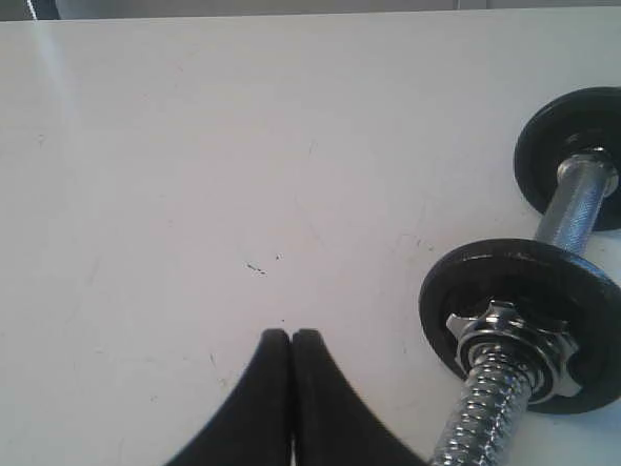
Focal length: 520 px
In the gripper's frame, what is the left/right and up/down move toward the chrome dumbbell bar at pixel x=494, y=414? 74 millimetres right and 55 millimetres down
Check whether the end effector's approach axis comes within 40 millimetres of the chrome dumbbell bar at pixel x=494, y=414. no
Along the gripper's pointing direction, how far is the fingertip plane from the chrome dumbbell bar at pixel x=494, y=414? 50 millimetres
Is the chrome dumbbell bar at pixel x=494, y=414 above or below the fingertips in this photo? below
